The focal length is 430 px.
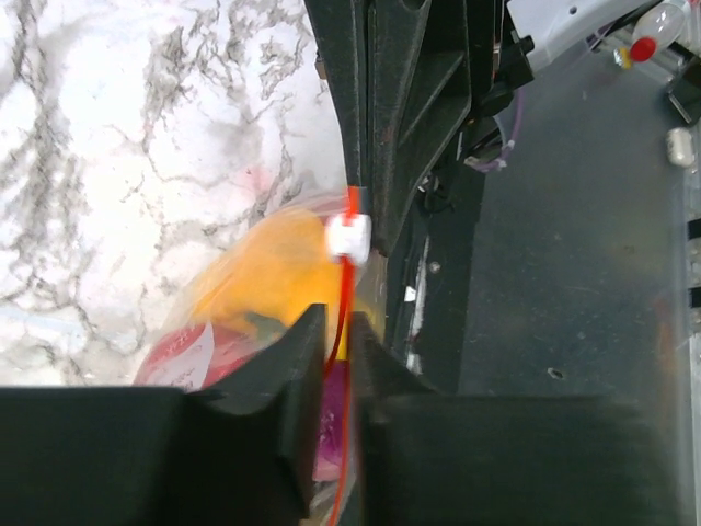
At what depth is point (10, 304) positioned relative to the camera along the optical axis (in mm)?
312

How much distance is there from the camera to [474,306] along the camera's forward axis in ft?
1.546

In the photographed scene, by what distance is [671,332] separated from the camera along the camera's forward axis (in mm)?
594

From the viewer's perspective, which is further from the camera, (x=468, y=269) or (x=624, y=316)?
(x=624, y=316)

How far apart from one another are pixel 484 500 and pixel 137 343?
1.184 feet

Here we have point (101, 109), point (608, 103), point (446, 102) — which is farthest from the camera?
point (608, 103)

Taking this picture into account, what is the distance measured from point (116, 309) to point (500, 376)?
379mm

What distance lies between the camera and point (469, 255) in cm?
48.2

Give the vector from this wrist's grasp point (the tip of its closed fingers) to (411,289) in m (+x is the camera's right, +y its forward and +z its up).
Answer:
(0.066, 0.297, -0.004)

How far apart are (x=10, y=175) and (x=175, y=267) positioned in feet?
0.459

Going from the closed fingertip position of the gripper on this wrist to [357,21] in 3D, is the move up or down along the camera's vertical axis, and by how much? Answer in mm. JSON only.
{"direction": "up", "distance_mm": 93}

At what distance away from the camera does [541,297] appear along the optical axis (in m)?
0.512

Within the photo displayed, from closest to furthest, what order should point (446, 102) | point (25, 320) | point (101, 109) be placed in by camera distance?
point (446, 102) → point (25, 320) → point (101, 109)

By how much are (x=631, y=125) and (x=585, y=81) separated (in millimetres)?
104

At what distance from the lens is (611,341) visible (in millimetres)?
544

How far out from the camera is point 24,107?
0.343 meters

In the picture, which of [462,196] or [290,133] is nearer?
[290,133]

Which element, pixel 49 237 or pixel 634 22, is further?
pixel 634 22

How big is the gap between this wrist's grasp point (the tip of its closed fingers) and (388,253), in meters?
0.030

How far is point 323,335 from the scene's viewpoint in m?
0.141

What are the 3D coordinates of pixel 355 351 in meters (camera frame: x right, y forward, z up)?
(0.000, 0.103, -0.020)

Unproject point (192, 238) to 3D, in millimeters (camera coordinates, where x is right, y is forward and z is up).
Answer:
(-140, 372, 26)

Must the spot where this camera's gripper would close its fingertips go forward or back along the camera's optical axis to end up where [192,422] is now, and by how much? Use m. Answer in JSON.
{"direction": "back", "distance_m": 0.108}

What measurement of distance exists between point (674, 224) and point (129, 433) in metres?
0.799

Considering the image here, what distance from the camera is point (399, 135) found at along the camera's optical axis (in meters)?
0.139

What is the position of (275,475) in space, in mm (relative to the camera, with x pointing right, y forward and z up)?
(-12, 67, -32)

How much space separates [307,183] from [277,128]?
0.204 feet
